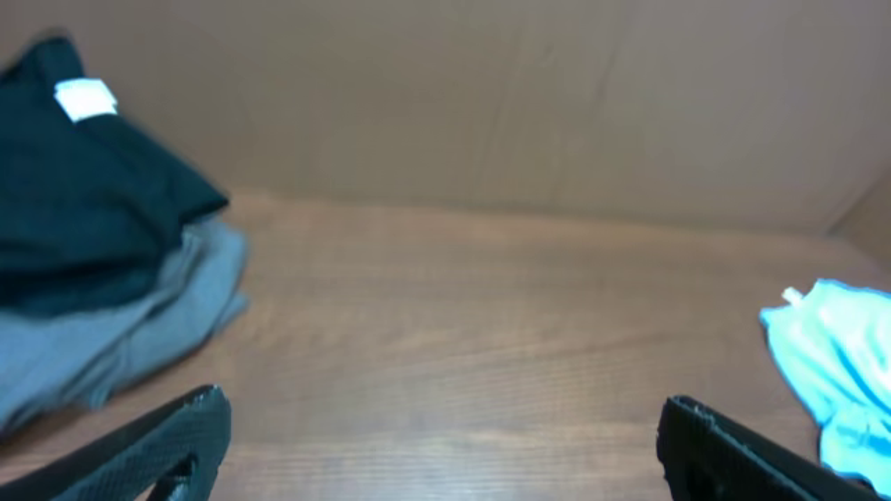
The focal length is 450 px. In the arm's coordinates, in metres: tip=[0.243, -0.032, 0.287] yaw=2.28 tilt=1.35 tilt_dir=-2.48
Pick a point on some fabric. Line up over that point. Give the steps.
Fabric: at (75, 355)
Where the gripper would land: below the image
Error right in the image ≈ -0.223 m
Error up in the image ≈ 0.150 m
Image right, in the arm's axes = (cos(yaw), sin(yaw)) = (cos(2.28), sin(2.28)) = (-0.651, 0.759)
Image up, in the arm's axes = (-sin(yaw), cos(yaw)) = (-0.759, -0.651)
Move = error right × image right + error up × image up = -0.223 × (-0.651, 0.759) + 0.150 × (-0.759, -0.651) = (0.031, -0.267) m
Target = tip + move = (0.243, -0.032) + (0.031, -0.267) = (0.274, -0.299) m
Distance to move = √(0.031² + (-0.267)²) = 0.269 m
Lined up already (within 0.02 m)? 0.269 ≥ 0.02, so no
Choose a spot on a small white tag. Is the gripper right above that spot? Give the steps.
Small white tag: at (85, 98)
Where the gripper would land: below the image
Error right in the image ≈ -0.282 m
Error up in the image ≈ 0.313 m
Image right, in the arm's axes = (cos(yaw), sin(yaw)) = (cos(2.28), sin(2.28)) = (-0.651, 0.759)
Image up, in the arm's axes = (-sin(yaw), cos(yaw)) = (-0.759, -0.651)
Move = error right × image right + error up × image up = -0.282 × (-0.651, 0.759) + 0.313 × (-0.759, -0.651) = (-0.054, -0.418) m
Target = tip + move = (0.243, -0.032) + (-0.054, -0.418) = (0.189, -0.450) m
Distance to move = √((-0.054)² + (-0.418)²) = 0.421 m
Lined up (within 0.02 m)? 0.421 ≥ 0.02, so no
